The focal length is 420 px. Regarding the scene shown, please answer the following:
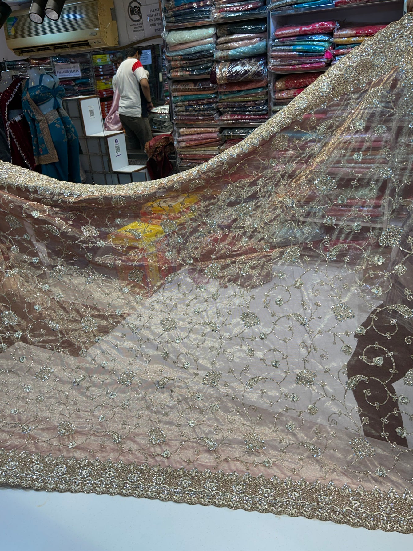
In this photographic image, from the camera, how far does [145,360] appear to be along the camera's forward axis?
145cm

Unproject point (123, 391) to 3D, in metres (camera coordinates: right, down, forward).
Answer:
(-0.29, 0.40, 1.47)

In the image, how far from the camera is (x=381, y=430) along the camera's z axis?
126 centimetres

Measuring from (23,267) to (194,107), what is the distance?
2.32 m

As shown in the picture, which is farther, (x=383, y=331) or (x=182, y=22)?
(x=182, y=22)

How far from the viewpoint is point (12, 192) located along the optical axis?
4.62 ft

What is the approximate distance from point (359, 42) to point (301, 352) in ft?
7.06

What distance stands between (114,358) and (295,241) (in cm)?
74

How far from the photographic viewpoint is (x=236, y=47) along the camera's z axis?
9.75 ft

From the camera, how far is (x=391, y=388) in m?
1.25

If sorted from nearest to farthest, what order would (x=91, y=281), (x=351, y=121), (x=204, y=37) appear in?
(x=351, y=121) < (x=91, y=281) < (x=204, y=37)

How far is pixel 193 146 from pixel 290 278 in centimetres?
245

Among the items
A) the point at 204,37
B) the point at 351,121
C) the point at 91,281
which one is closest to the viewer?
the point at 351,121

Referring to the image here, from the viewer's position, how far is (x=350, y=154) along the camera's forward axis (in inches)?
47.1

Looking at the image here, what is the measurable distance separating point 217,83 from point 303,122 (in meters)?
2.16

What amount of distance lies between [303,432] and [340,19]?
104 inches

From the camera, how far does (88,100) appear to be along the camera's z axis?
3667 mm

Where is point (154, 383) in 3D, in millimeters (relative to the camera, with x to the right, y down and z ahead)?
(-177, 371, 1442)

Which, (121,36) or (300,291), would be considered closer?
(300,291)

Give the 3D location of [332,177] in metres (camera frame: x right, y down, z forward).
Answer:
(0.36, -0.28, 1.21)

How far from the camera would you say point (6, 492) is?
1.36 meters

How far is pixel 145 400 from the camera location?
145cm

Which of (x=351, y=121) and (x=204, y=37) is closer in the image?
(x=351, y=121)
